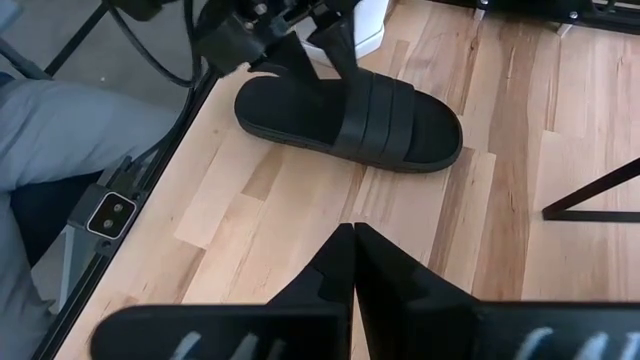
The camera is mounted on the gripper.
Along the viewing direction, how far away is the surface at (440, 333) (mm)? The depth is 43 mm.
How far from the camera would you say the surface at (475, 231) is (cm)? Somewhere near 32.7 cm.
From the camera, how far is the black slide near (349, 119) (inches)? 12.4 in.
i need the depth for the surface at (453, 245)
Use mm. Roughly 324 mm.
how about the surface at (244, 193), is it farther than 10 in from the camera Yep
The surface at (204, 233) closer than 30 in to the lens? Yep
